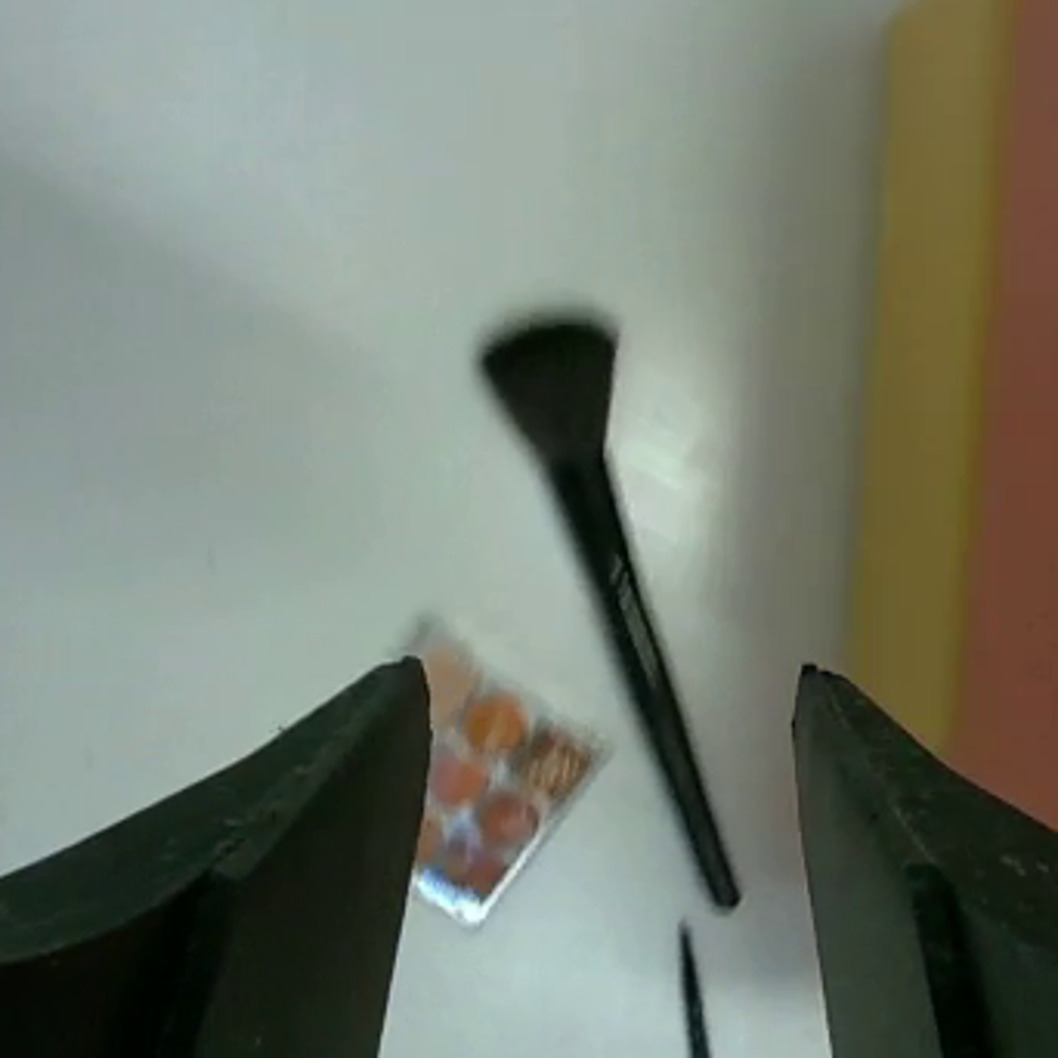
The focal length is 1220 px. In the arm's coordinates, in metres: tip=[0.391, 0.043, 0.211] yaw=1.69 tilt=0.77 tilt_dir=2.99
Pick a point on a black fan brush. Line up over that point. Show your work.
Black fan brush: at (546, 366)
Where the gripper would land: (458, 508)
Gap right in the picture: about 0.026 m
Gap up in the picture: about 0.039 m
Picture right, in the arm's axes = (cos(yaw), sin(yaw)) = (cos(1.69), sin(1.69)) = (-0.119, 0.993)
Picture up, in the arm's axes = (-sin(yaw), cos(yaw)) = (-0.993, -0.119)
Move = gap right * picture right + gap up * picture up = 0.026 * (-0.119, 0.993) + 0.039 * (-0.993, -0.119) = (-0.042, 0.021) m
Goal = tip + move = (0.391, 0.043) + (-0.042, 0.021) = (0.349, 0.064) m
Length of the move = sqrt((-0.042)^2 + 0.021^2) = 0.047 m
Lined up already (within 0.02 m)? 0.047 >= 0.02, so no
